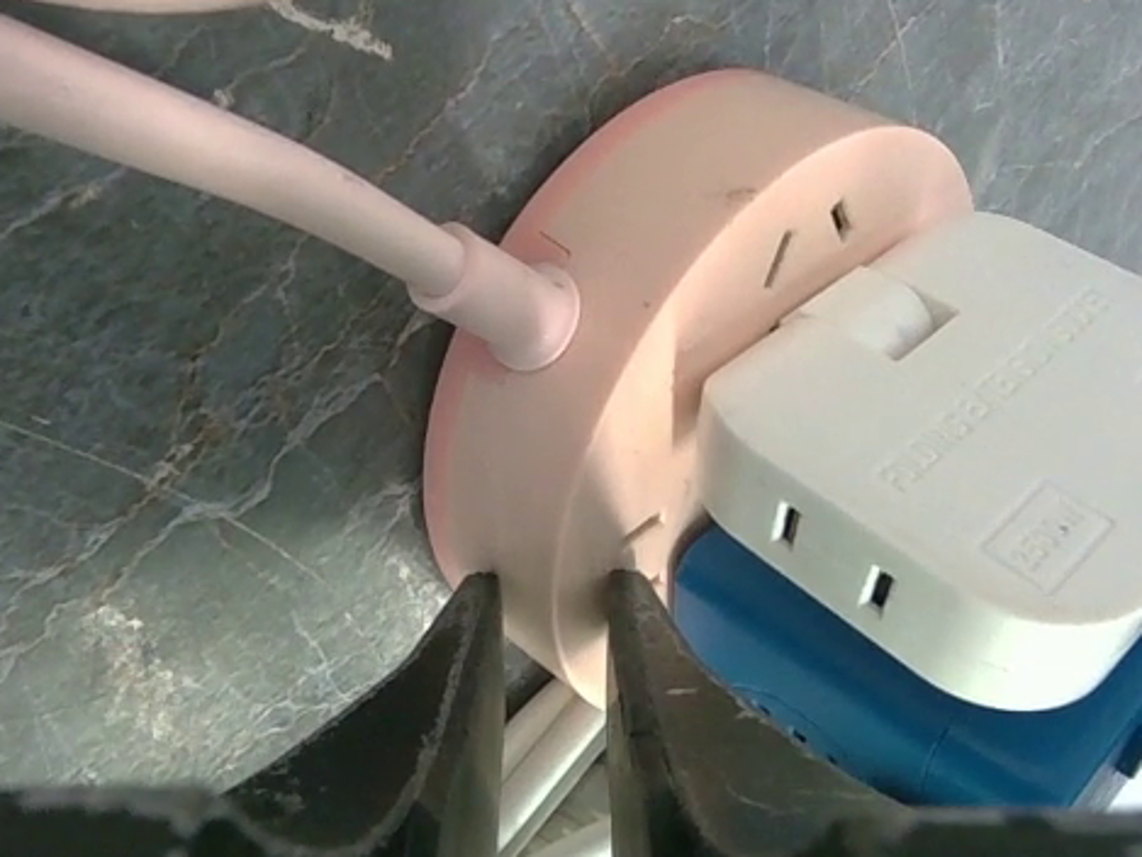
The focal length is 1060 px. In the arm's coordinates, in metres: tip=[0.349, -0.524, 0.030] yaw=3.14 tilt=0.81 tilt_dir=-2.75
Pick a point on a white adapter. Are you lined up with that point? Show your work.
White adapter: at (997, 429)
Going straight down, the gripper lands at: (452, 522)
Error right in the image ≈ 0.031 m
Error up in the image ≈ 0.033 m
Image right, in the arm's axes = (cos(yaw), sin(yaw)) = (cos(3.14), sin(3.14)) = (-1.000, 0.002)
Image up, in the arm's axes = (-sin(yaw), cos(yaw)) = (-0.002, -1.000)
Move = error right × image right + error up × image up = 0.031 × (-1.000, 0.002) + 0.033 × (-0.002, -1.000) = (-0.031, -0.033) m
Target = tip + move = (0.349, -0.524) + (-0.031, -0.033) = (0.318, -0.557) m
Distance to move = √((-0.031)² + (-0.033)²) = 0.045 m
Lined up (within 0.02 m)? 0.045 ≥ 0.02, so no
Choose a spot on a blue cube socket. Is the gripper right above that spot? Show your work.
Blue cube socket: at (938, 748)
Going straight down, the gripper lands at: (452, 522)
Error right in the image ≈ 0.015 m
Error up in the image ≈ -0.002 m
Image right, in the arm's axes = (cos(yaw), sin(yaw)) = (cos(3.14), sin(3.14)) = (-1.000, 0.002)
Image up, in the arm's axes = (-sin(yaw), cos(yaw)) = (-0.002, -1.000)
Move = error right × image right + error up × image up = 0.015 × (-1.000, 0.002) + (-0.002) × (-0.002, -1.000) = (-0.015, 0.002) m
Target = tip + move = (0.349, -0.524) + (-0.015, 0.002) = (0.334, -0.522) m
Distance to move = √((-0.015)² + 0.002²) = 0.015 m
Lined up (within 0.02 m)? 0.015 < 0.02, so yes
